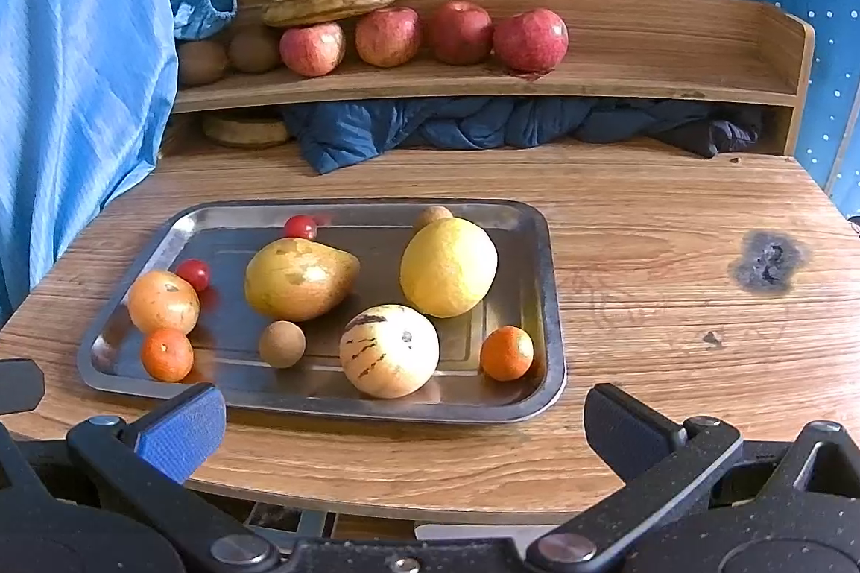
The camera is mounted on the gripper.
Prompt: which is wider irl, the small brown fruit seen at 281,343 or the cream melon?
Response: The cream melon

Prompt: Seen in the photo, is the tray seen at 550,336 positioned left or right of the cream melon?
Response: Right

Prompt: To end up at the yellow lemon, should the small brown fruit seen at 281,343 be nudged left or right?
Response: Right

